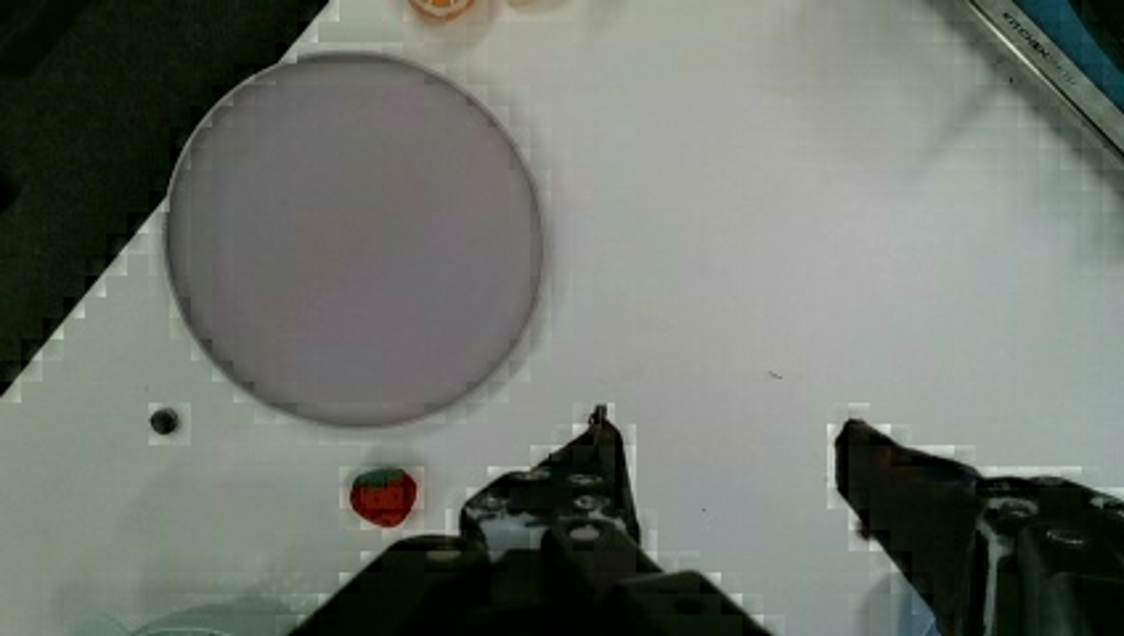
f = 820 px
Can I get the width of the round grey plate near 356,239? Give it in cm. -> 21.9 centimetres
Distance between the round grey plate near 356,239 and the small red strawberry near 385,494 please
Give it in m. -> 0.157 metres
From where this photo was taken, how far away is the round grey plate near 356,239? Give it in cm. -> 49.1 centimetres
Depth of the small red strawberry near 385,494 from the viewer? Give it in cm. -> 50.3 centimetres
